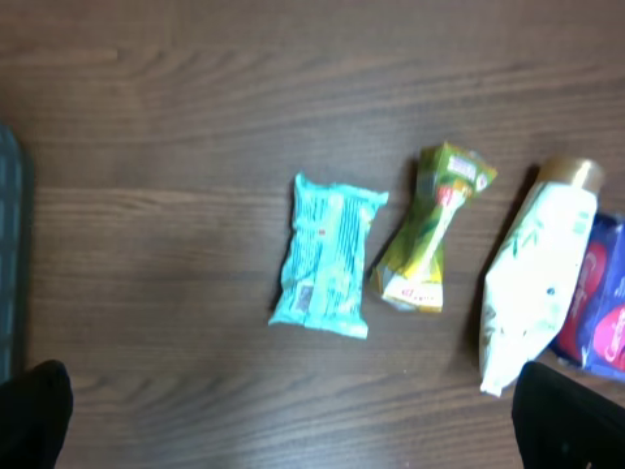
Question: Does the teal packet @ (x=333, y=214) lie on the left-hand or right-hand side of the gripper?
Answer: Right.

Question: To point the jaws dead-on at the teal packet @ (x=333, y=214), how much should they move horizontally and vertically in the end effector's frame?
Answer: Right: 1.6 inches; down: 2.6 inches.

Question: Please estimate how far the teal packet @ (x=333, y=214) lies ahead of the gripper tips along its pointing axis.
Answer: 9.9 inches.

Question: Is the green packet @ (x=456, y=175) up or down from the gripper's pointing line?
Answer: Down.

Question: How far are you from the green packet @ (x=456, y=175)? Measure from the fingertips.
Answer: 10.6 inches.

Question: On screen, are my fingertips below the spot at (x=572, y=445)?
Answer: No.

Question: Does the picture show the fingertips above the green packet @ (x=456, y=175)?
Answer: No.

